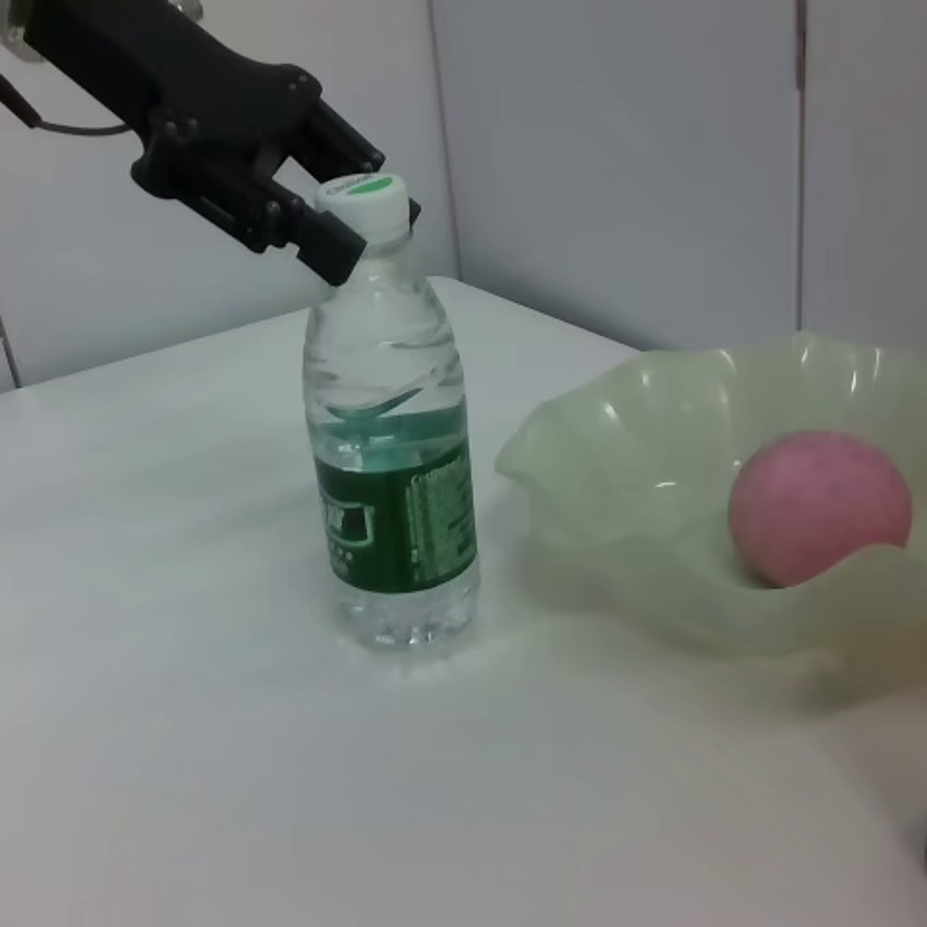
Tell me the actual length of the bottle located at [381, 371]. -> approximately 0.186 metres
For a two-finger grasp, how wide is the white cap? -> approximately 0.032 metres
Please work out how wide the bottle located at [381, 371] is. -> approximately 0.060 metres
